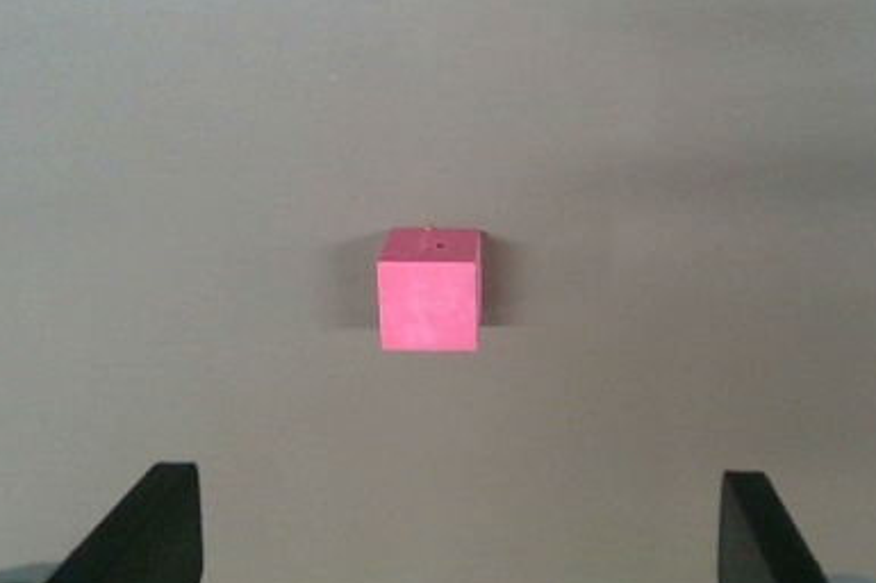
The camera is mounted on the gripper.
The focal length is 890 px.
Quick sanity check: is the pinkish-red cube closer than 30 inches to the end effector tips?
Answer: yes
